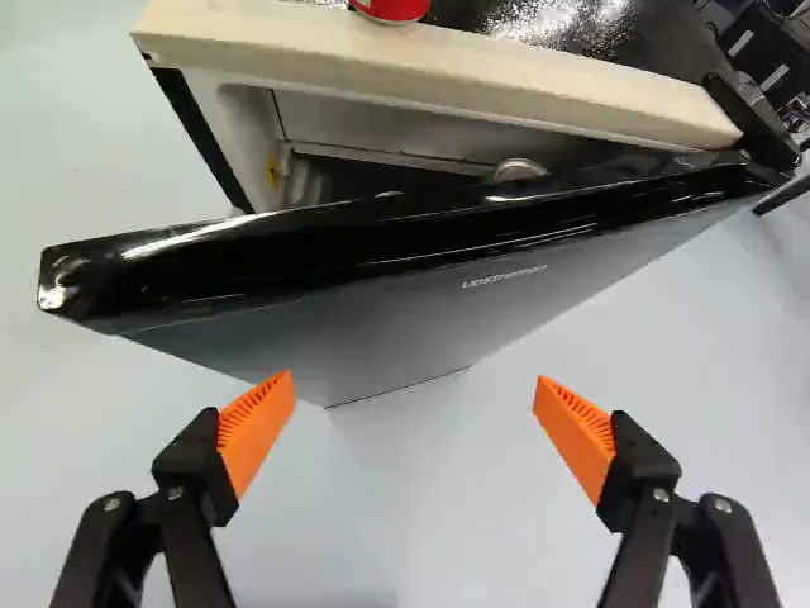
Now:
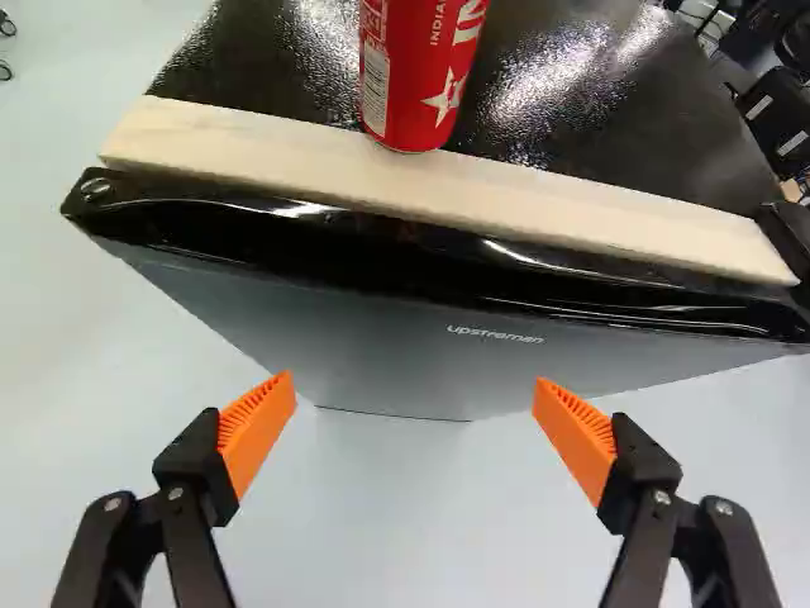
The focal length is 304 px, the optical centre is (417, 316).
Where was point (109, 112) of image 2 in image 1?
[89, 90]
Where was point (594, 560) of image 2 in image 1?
hidden
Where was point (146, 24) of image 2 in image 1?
[117, 0]
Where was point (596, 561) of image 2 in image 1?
hidden
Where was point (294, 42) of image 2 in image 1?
out of view
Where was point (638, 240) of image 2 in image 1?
[597, 97]
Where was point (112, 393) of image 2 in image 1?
[124, 359]
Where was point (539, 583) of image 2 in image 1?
[542, 507]
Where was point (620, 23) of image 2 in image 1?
out of view
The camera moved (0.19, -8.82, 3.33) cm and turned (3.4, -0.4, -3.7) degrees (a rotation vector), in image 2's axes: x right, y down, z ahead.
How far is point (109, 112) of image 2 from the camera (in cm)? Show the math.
In image 1: (89, 90)
Lens distortion: too large to triangulate
Estimated depth ≈ 114.8 cm
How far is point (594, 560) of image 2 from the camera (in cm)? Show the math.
In image 1: hidden, so can't triangulate
Estimated depth ≈ 82.9 cm
